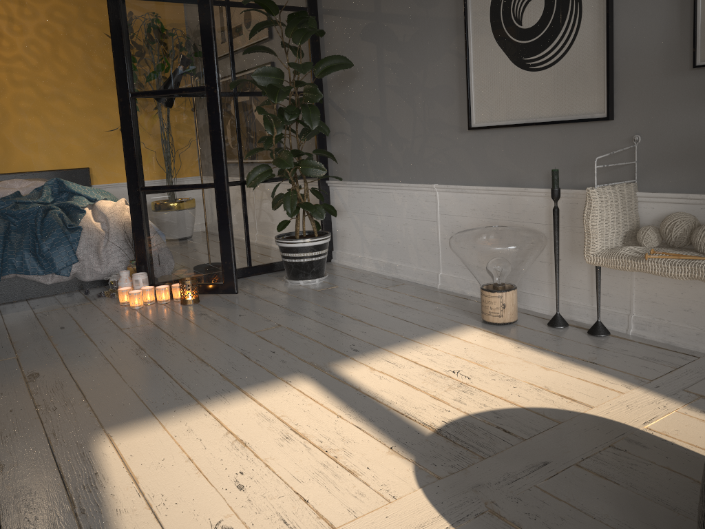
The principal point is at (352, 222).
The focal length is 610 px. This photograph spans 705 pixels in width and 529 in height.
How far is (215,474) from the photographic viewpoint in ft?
5.38

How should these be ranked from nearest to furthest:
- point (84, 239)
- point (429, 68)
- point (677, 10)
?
point (677, 10) < point (429, 68) < point (84, 239)

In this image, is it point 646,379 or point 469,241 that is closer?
point 646,379

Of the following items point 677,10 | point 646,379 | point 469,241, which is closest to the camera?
point 646,379

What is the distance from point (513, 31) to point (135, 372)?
7.33ft

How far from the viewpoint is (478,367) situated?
227 centimetres

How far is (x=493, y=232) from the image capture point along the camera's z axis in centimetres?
267

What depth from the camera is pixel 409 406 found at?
1.98m

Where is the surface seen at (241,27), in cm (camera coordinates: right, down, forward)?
(-72, -127, 397)

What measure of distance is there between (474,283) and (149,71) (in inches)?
86.9

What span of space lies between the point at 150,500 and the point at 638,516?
116cm

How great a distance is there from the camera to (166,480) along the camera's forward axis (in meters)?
1.62

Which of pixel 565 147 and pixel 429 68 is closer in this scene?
pixel 565 147

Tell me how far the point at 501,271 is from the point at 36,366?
79.7 inches

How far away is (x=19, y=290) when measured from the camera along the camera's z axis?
3818mm

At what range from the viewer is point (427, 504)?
144 cm

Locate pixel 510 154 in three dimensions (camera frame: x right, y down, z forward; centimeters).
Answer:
(77, -33, 297)

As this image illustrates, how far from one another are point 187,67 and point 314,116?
0.77m

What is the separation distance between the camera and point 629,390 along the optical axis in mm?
1993

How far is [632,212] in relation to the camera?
247 cm

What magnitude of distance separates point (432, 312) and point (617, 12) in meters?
1.56

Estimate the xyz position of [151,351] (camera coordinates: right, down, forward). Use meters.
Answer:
(-0.89, 0.57, 2.69)

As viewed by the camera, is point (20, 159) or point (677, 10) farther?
point (20, 159)
